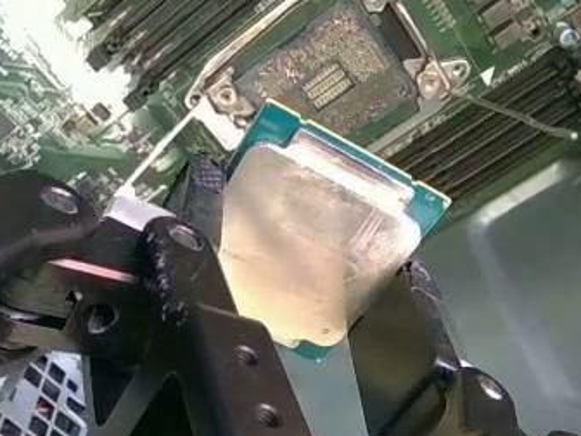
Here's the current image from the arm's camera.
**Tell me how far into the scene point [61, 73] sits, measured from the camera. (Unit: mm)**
around 285 millimetres

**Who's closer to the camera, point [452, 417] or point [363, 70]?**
point [452, 417]

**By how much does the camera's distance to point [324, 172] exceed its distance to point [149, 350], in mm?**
around 42 millimetres

